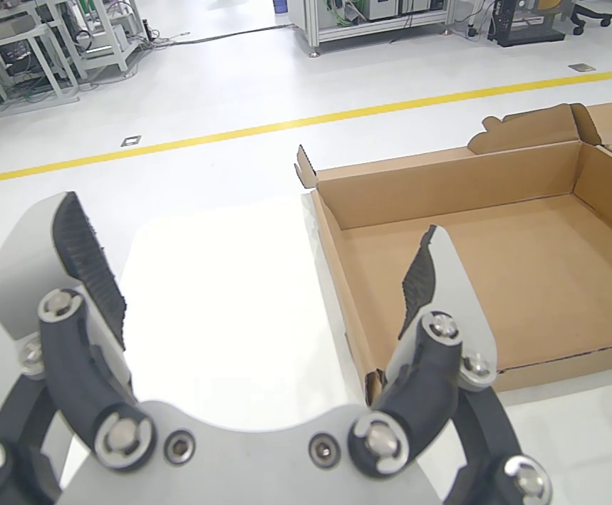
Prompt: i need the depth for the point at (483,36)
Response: 275.2 cm.

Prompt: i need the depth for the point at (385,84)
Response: 226.9 cm.

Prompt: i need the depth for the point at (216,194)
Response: 163.3 cm.

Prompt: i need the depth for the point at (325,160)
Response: 174.4 cm.

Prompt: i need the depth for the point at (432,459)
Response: 26.4 cm.

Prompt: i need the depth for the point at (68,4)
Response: 258.5 cm.

